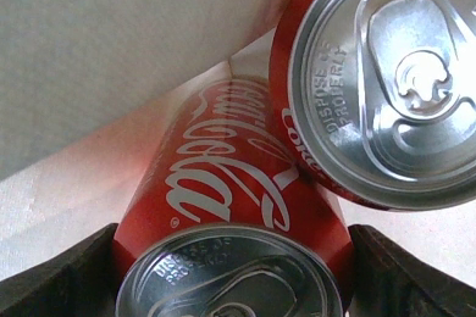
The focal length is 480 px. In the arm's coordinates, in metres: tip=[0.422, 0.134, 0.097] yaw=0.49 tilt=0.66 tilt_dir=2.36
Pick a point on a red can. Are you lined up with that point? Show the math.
Red can: pixel (227, 309)
Going straight down, the gripper lands at: (238, 232)
Gap right in the image ≈ 0.008 m, after correcting for the viewing angle (in raw pixels, the point is left of the landing spot)
Gap up in the image ≈ -0.003 m
Image right, in the arm's axes = (cos(yaw), sin(yaw)) = (cos(0.49), sin(0.49)) = (0.882, 0.471)
Image up, in the arm's axes = (-sin(yaw), cos(yaw)) = (-0.471, 0.882)
Move = gap right · image right + gap up · image up = 0.008 · (0.882, 0.471) + (-0.003) · (-0.471, 0.882) = (0.008, 0.001) m
New position = tip + move = (0.422, 0.134) + (0.008, 0.001) = (0.430, 0.135) m
Length of the move = √(0.008² + 0.001²) = 0.008 m
Lined up (within 0.02 m)? 0.008 < 0.02, so yes
